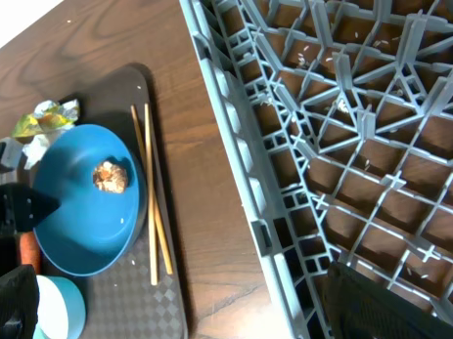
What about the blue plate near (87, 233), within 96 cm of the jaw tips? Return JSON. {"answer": true}
